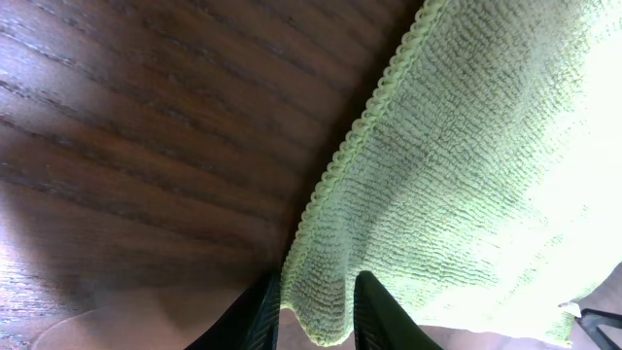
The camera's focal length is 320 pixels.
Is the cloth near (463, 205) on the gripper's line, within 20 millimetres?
No.
